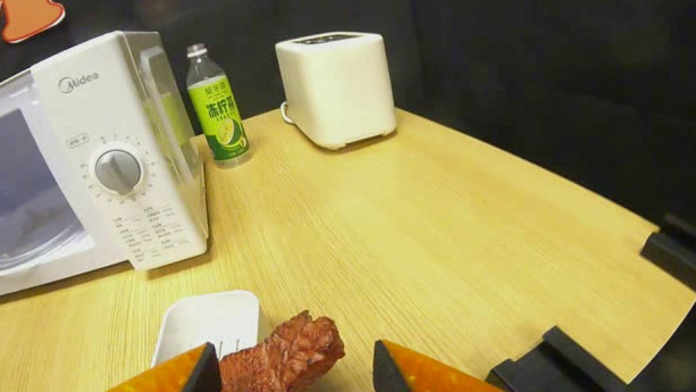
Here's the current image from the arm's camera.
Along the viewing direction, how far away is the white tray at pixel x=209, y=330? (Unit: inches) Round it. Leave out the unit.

9

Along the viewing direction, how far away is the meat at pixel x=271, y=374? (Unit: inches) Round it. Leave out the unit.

6

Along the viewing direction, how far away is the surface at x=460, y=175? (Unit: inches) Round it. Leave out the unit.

17

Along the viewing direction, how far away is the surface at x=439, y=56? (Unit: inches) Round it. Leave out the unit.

33

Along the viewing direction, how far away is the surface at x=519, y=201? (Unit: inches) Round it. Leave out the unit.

14

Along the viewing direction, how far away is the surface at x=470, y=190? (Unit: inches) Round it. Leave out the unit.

15

